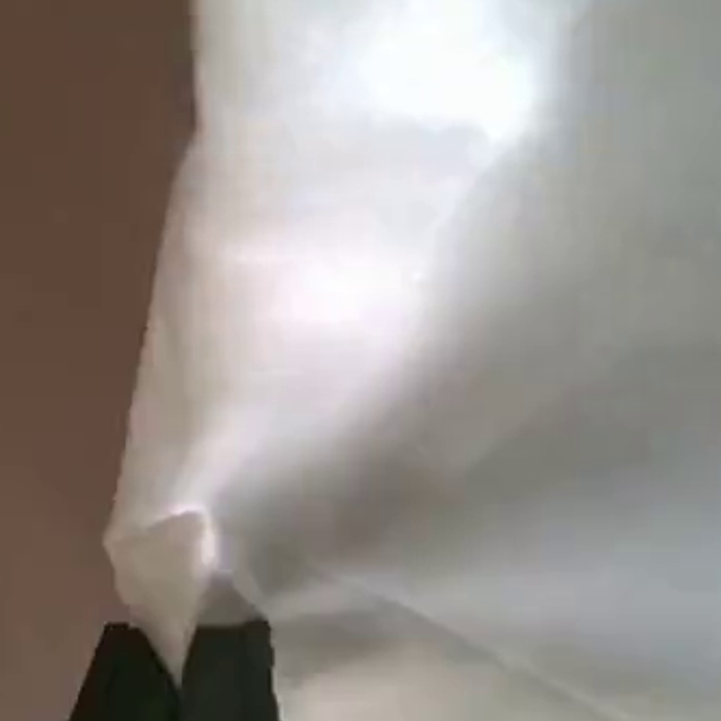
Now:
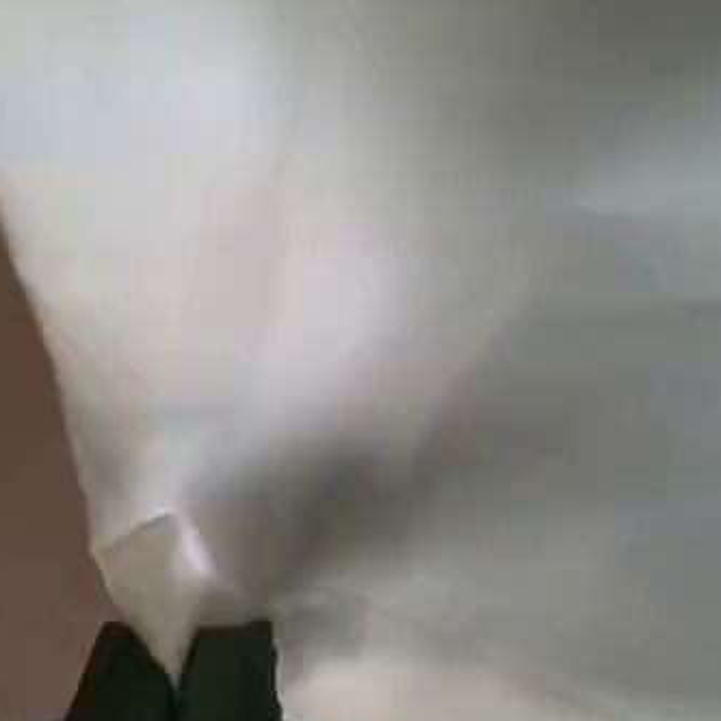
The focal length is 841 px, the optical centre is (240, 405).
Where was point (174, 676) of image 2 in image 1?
on the gripper
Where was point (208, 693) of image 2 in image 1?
on the gripper
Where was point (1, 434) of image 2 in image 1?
out of view
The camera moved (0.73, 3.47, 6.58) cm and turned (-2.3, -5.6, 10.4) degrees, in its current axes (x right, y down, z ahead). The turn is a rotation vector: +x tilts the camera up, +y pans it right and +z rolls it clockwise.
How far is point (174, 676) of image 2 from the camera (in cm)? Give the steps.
Match in image 1: it moves with the camera, so can't triangulate
Estimated depth ≈ 13.1 cm
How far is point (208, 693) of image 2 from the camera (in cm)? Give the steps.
Match in image 1: it moves with the camera, so can't triangulate
Estimated depth ≈ 12.2 cm
